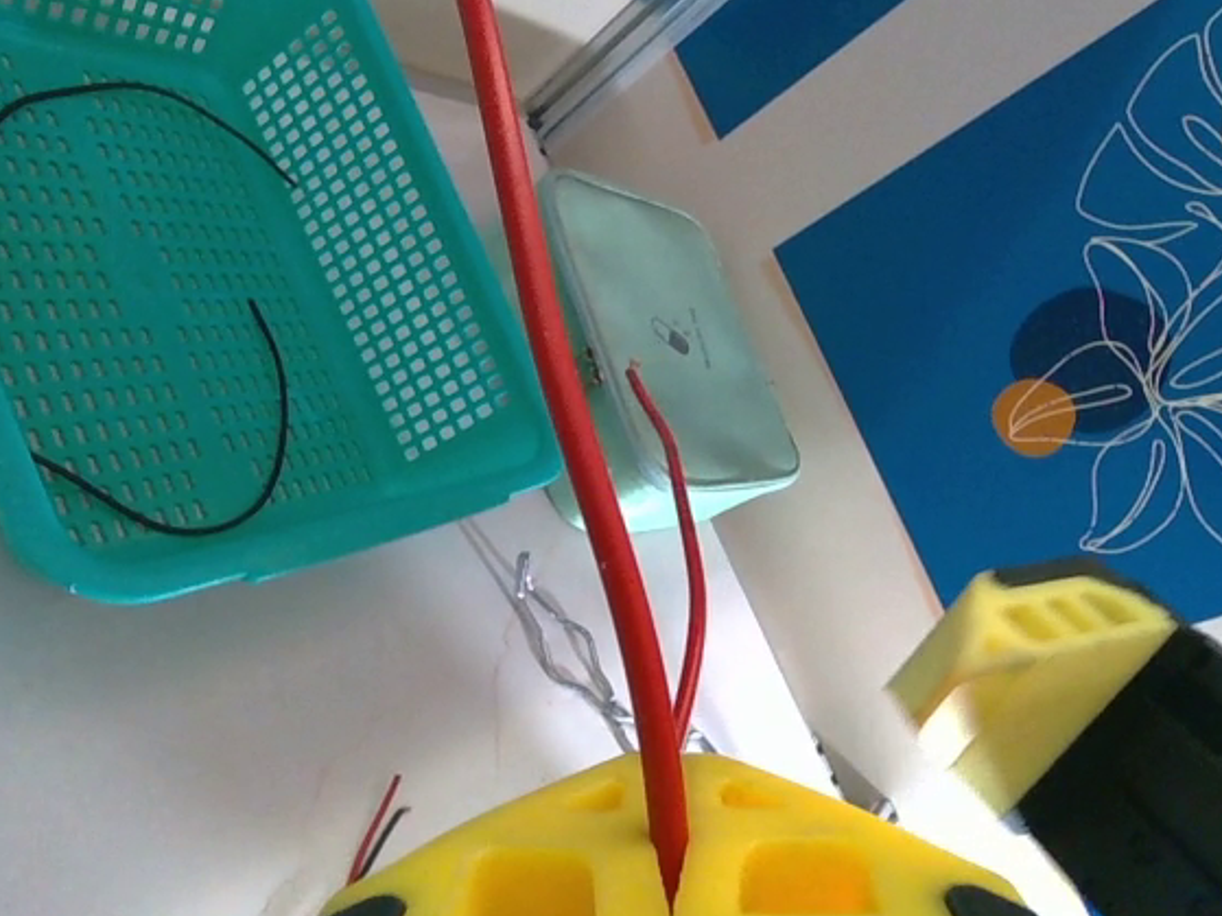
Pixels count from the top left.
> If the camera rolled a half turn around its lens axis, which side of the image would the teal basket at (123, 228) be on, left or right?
Right
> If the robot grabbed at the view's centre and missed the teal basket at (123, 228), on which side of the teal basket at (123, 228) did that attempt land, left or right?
Right
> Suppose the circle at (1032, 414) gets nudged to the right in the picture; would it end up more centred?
No
